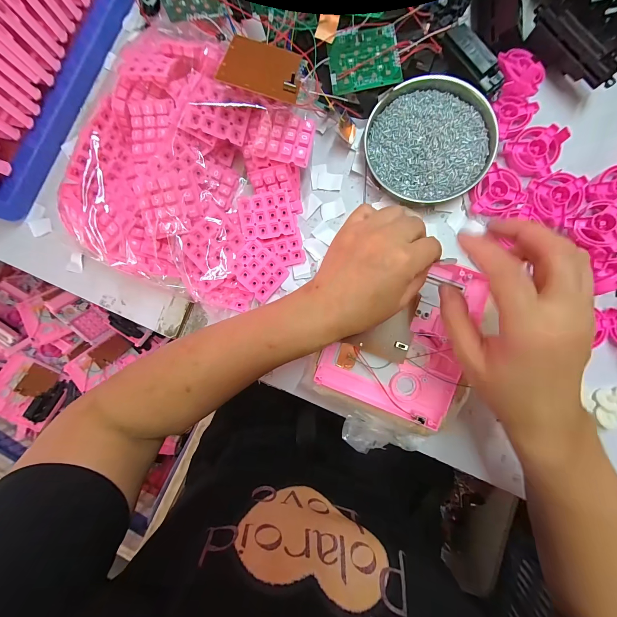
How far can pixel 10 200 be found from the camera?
1.177 ft

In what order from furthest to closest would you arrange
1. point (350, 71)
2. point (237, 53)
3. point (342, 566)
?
point (350, 71) → point (237, 53) → point (342, 566)

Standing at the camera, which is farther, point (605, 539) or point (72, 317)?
point (72, 317)

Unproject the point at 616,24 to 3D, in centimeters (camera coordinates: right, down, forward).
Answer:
(31.6, -29.2, 28.8)

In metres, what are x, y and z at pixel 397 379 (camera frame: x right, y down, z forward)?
(0.094, 0.076, 0.297)

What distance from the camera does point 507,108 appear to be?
0.31 metres

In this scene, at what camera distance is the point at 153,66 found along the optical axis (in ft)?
0.92

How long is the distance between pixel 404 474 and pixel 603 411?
218 millimetres

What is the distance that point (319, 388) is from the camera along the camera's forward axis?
295 millimetres

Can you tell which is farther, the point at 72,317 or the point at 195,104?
the point at 72,317

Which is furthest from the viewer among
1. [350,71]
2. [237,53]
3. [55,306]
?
[55,306]

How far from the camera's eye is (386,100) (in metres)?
0.32

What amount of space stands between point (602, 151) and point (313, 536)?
0.47 metres

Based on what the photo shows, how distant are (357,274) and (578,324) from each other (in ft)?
0.45

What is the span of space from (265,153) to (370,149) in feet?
0.40

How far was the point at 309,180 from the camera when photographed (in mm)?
339

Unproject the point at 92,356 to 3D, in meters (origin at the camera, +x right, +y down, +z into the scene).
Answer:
(-0.502, 0.112, 0.651)

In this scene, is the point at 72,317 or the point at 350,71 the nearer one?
the point at 350,71

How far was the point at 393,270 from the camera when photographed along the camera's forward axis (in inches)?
8.19

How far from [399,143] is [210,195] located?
222mm

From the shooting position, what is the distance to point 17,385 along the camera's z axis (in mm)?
677

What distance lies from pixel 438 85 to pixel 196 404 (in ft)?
1.37

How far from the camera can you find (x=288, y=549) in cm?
17.9
